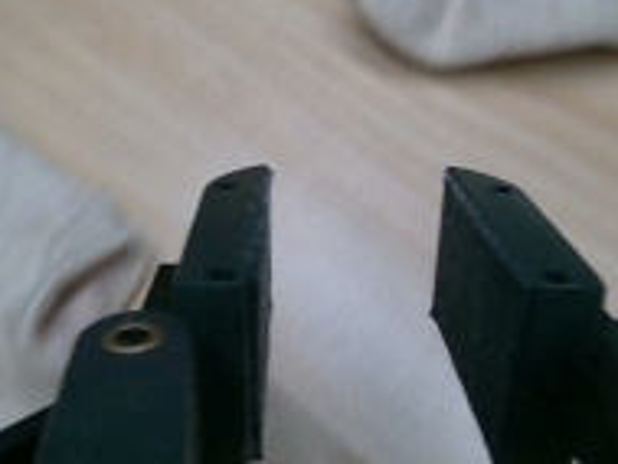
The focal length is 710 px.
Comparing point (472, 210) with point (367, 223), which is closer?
point (472, 210)

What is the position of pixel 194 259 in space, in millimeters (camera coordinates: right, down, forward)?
(-13, 3, 80)

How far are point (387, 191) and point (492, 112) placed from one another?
0.126 feet

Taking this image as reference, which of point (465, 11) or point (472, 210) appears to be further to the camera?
point (465, 11)

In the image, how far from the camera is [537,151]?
175mm

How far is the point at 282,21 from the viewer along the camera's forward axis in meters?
0.199

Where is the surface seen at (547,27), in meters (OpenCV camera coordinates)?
(0.060, -0.052, 0.179)

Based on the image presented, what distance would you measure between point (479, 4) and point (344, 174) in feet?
0.198

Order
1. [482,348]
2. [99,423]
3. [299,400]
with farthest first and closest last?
[299,400]
[482,348]
[99,423]

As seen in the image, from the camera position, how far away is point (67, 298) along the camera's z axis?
0.140m

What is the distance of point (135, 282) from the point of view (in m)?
0.144

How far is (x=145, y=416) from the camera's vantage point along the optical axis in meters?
0.061

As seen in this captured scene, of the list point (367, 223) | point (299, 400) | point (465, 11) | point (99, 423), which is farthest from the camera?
point (465, 11)

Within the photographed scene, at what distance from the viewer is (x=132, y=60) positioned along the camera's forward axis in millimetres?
188

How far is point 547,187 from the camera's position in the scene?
6.65 inches

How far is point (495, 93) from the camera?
186 millimetres

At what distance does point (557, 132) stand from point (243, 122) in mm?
79

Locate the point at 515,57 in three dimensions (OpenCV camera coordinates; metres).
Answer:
(0.053, -0.045, 0.180)

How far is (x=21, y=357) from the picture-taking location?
0.436 feet

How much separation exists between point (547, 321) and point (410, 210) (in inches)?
3.53

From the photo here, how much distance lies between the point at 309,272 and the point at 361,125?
0.045 meters

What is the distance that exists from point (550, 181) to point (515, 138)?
0.015 meters

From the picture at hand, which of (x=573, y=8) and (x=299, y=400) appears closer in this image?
(x=299, y=400)
